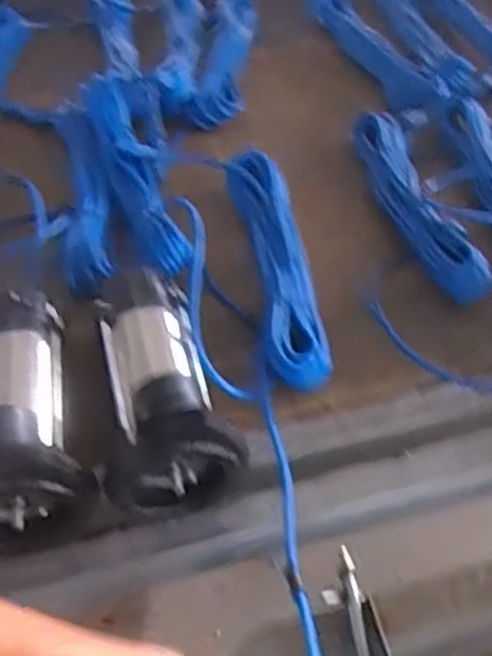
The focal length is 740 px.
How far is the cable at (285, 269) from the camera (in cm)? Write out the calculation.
Endpoints: (248, 151), (307, 390)
True span: about 28.7 cm
Span in the image = sqrt((307 - 248)^2 + (390 - 151)^2) = 246 px
Distance = focal length * true span / span in the image = 740 * 28.7 / 246 = 86.3 cm
